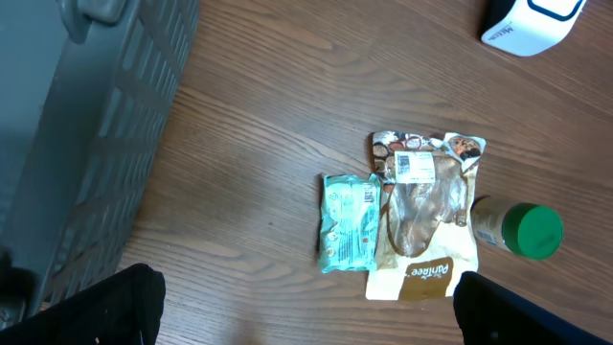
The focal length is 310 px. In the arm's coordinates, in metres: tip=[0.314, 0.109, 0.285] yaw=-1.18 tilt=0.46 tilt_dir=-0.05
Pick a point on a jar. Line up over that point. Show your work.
Jar: pixel (520, 226)
Spot straight below the gripper: (256, 191)
Offset right in the image ≈ 0.302 m
Offset up in the image ≈ -0.037 m
Image right, in the arm's axes = (cos(yaw), sin(yaw)) = (cos(-1.18), sin(-1.18)) = (0.381, -0.925)
Image up, in the arm's axes = (-sin(yaw), cos(yaw)) = (0.925, 0.381)
Move = offset right · image right + offset up · image up = 0.302 · (0.381, -0.925) + (-0.037) · (0.925, 0.381) = (0.081, -0.293) m
Goal = tip + move = (0.314, 0.109) + (0.081, -0.293) = (0.395, -0.184) m
Distance to move = √(0.081² + (-0.293)²) = 0.304 m
Lined up before the move (within 0.02 m)? 0.304 ≥ 0.02, so no
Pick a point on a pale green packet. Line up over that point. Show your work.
Pale green packet: pixel (351, 193)
Spot straight below the gripper: (256, 191)
Offset right in the image ≈ 0.114 m
Offset up in the image ≈ -0.001 m
Image right, in the arm's axes = (cos(yaw), sin(yaw)) = (cos(-1.18), sin(-1.18)) = (0.381, -0.925)
Image up, in the arm's axes = (-sin(yaw), cos(yaw)) = (0.925, 0.381)
Move = offset right · image right + offset up · image up = 0.114 · (0.381, -0.925) + (-0.001) · (0.925, 0.381) = (0.043, -0.106) m
Goal = tip + move = (0.314, 0.109) + (0.043, -0.106) = (0.357, 0.003) m
Distance to move = √(0.043² + (-0.106)²) = 0.114 m
Lined up before the move (within 0.02 m)? 0.114 ≥ 0.02, so no
